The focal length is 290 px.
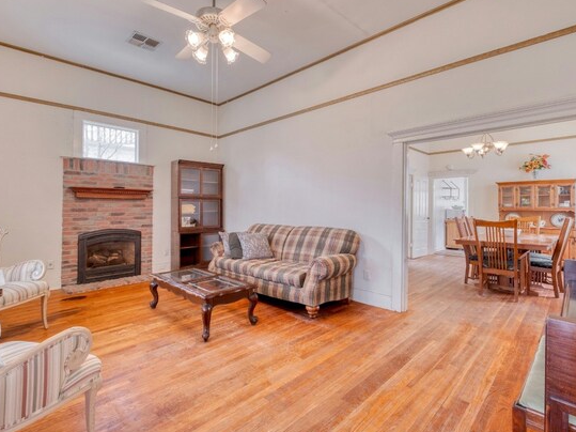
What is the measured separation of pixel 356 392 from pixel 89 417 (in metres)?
1.54

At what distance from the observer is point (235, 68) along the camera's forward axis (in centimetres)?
451

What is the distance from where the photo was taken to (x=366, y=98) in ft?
12.2

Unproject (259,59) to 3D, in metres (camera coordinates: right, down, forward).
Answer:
(-0.29, -1.56, 2.88)

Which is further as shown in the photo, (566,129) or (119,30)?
(566,129)

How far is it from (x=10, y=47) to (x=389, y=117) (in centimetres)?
504

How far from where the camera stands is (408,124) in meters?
3.35

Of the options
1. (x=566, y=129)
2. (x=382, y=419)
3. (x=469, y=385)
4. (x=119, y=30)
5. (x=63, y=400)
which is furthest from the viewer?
(x=566, y=129)

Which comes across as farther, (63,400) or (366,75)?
(366,75)

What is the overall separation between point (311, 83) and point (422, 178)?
470 centimetres

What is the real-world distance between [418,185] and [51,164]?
24.6ft

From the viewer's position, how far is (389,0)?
9.90 feet

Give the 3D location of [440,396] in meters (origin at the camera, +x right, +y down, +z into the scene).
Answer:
(1.00, 1.18, 1.95)

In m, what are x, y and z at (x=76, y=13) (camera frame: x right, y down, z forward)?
(-2.38, -2.27, 3.16)

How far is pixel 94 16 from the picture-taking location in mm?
3219

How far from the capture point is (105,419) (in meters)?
1.66

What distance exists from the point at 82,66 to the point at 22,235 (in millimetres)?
2643

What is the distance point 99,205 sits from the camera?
14.8 ft

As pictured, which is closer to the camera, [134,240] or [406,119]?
[406,119]

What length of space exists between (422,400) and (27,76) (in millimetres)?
5792

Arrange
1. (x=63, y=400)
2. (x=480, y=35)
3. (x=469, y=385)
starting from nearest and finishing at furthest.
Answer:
(x=63, y=400) < (x=469, y=385) < (x=480, y=35)

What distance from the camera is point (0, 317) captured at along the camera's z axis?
310cm

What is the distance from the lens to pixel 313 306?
320 cm
